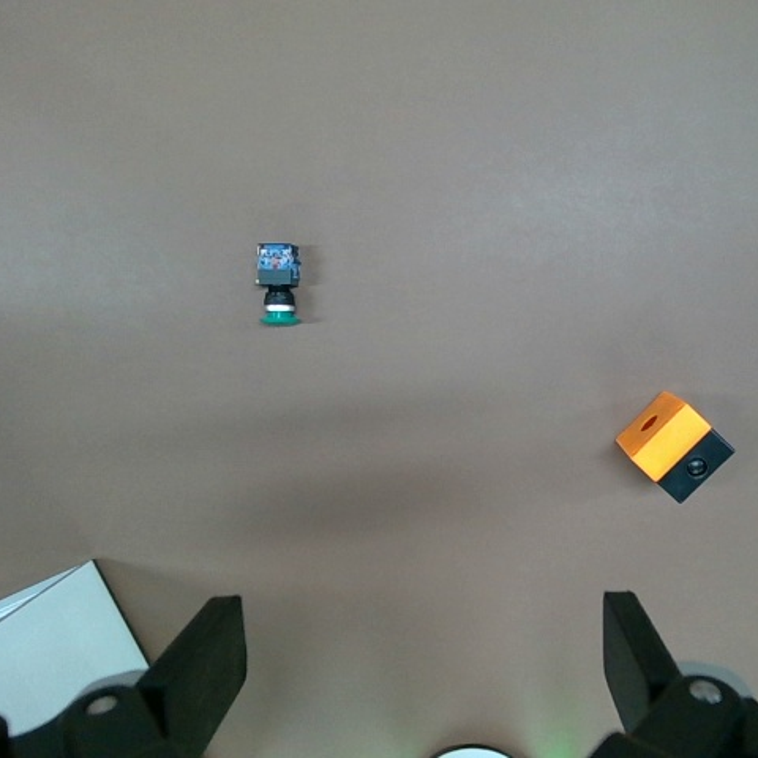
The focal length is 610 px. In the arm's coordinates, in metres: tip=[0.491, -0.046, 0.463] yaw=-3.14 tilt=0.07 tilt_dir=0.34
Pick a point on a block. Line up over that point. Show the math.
Block: at (670, 441)
Spot straight below the gripper: (480, 375)
Error right in the picture ≈ 0.176 m
Error up in the picture ≈ -0.052 m
Picture right, in the arm's axes = (cos(yaw), sin(yaw)) = (cos(-3.14), sin(-3.14)) = (-1.000, -0.002)
Picture up, in the arm's axes = (-sin(yaw), cos(yaw)) = (0.002, -1.000)
Move = error right × picture right + error up × picture up = 0.176 × (-1.000, -0.002) + (-0.052) × (0.002, -1.000) = (-0.176, 0.052) m
Goal = tip + move = (0.491, -0.046) + (-0.176, 0.052) = (0.315, 0.006) m
Distance to move = √((-0.176)² + 0.052²) = 0.184 m
Already lined up (within 0.02 m)? 0.184 ≥ 0.02, so no
